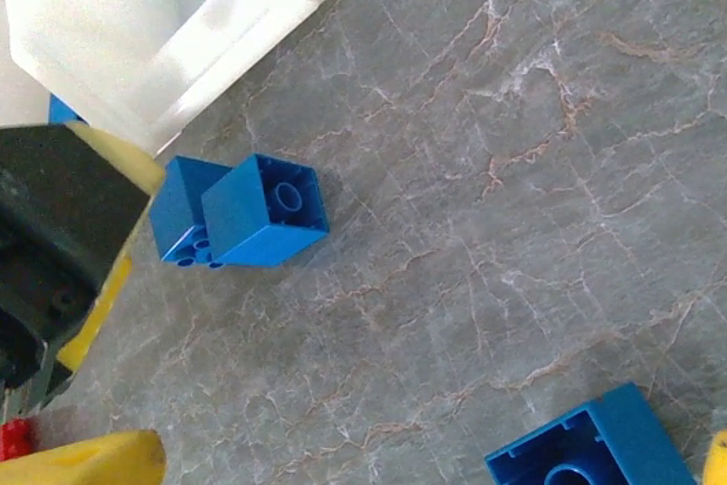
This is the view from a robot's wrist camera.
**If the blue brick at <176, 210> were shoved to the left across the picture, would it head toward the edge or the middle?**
the edge

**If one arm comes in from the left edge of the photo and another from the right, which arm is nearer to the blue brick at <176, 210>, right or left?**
left

